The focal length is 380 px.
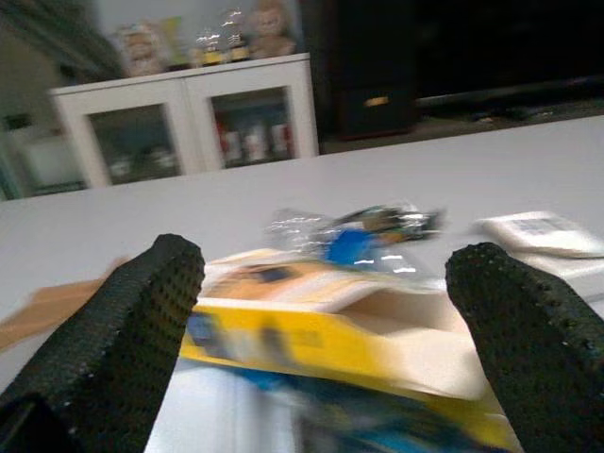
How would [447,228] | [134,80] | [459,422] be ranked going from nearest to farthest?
1. [459,422]
2. [447,228]
3. [134,80]

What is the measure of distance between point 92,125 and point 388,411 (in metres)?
1.188

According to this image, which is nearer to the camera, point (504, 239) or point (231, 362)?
point (231, 362)

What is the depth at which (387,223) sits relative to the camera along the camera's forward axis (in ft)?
1.164

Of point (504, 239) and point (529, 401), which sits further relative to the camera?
point (504, 239)

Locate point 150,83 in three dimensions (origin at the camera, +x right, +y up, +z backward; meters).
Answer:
(-0.421, 0.392, -1.058)

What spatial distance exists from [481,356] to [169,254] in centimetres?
7.6

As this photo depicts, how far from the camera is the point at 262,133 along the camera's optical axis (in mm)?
1201

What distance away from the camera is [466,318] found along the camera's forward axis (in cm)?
9.6

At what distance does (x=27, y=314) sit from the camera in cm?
32.3

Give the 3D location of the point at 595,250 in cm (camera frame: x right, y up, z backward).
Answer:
(21.3, -1.9, -27.7)

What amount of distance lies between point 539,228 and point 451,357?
242 mm

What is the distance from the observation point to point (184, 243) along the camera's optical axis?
0.294 feet

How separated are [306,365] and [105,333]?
3.39 inches

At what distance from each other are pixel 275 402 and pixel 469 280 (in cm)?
12.5

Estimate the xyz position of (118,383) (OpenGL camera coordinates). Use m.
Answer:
(-0.030, -0.026, -0.062)

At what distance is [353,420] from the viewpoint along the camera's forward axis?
165 millimetres

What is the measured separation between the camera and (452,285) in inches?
3.94

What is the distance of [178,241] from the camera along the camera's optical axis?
9.1 centimetres

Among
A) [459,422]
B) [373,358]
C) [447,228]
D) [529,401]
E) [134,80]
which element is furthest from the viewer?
[134,80]

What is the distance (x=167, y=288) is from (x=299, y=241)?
226 millimetres

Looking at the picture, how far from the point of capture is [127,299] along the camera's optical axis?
2.67 inches

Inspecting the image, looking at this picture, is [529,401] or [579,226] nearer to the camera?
[529,401]
